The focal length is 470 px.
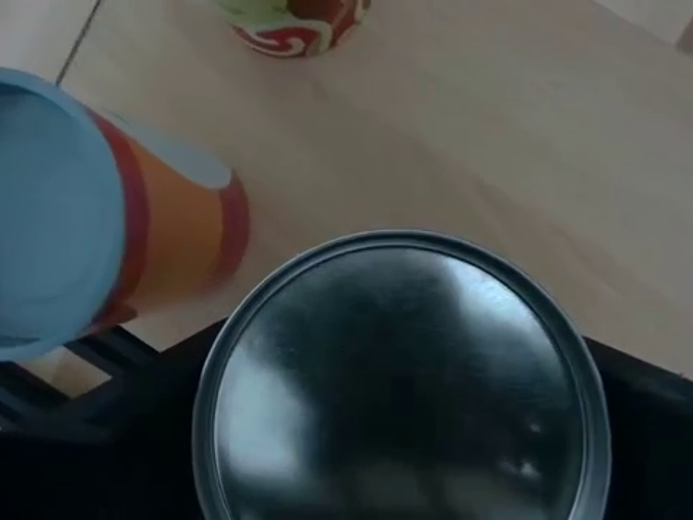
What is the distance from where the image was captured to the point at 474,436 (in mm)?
72

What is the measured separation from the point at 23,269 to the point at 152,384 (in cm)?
5.6

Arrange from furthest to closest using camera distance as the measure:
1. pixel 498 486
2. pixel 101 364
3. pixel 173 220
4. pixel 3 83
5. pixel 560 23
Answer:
1. pixel 101 364
2. pixel 560 23
3. pixel 173 220
4. pixel 3 83
5. pixel 498 486

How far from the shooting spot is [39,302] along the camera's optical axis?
103mm

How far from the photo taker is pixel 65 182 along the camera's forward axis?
101 millimetres

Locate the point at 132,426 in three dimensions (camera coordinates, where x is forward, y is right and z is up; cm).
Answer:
(6.1, -2.8, -2.2)

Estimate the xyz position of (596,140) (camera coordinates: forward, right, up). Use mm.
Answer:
(165, 89, 42)

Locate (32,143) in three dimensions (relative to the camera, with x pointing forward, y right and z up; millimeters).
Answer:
(102, -69, 25)

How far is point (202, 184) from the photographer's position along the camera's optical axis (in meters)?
0.143

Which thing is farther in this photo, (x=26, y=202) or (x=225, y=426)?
(x=26, y=202)

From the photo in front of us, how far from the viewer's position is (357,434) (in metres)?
0.073

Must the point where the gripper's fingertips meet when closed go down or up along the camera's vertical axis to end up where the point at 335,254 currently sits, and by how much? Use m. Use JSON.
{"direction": "up", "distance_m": 0.021}

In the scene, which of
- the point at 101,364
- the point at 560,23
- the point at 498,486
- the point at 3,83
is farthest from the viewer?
the point at 101,364

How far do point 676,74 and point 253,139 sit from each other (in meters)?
0.153

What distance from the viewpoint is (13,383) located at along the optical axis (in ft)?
0.772

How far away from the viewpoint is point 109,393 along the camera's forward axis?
67mm

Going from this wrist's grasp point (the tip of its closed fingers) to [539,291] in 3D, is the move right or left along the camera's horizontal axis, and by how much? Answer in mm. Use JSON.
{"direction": "right", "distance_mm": 21}

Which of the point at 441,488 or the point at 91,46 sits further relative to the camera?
the point at 91,46

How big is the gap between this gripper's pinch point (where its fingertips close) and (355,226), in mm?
75

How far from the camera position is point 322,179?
0.578 feet

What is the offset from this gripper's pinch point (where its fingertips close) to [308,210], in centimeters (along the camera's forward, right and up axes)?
(6.8, -2.5, 3.9)

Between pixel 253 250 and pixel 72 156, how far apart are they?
85 millimetres

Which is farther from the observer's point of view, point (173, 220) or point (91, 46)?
point (91, 46)

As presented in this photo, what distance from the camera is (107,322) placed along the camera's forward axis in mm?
111

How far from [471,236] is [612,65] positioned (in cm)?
7.7

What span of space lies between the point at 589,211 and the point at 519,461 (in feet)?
0.403

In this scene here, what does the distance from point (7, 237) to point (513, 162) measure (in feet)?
0.504
